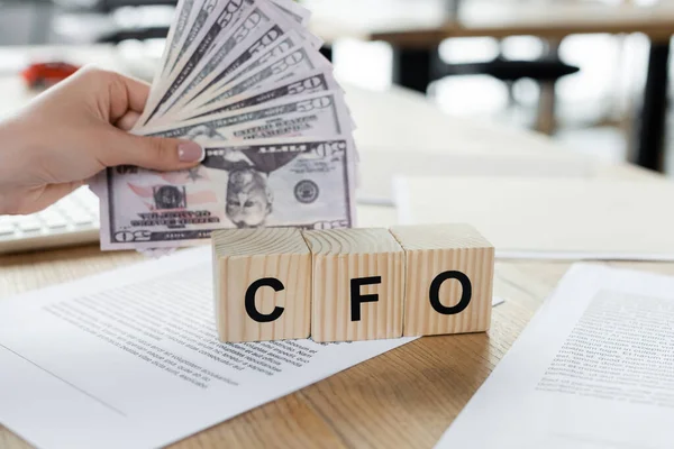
### real length of the dollar bill at (x=230, y=194)?
a: 6.1 inches b: 26.4 inches c: 12.7 inches d: 54.8 inches
a

### Can you estimate how wide the wooden cube at (x=446, y=278) actually is?
a: 4.6 inches b: 2.9 inches c: 1.9 inches
c

### Looking at this photo, is the wooden cube at (x=446, y=278) or the dollar bill at (x=230, y=194) farther from where the picture was taken?
a: the wooden cube b: the dollar bill
b

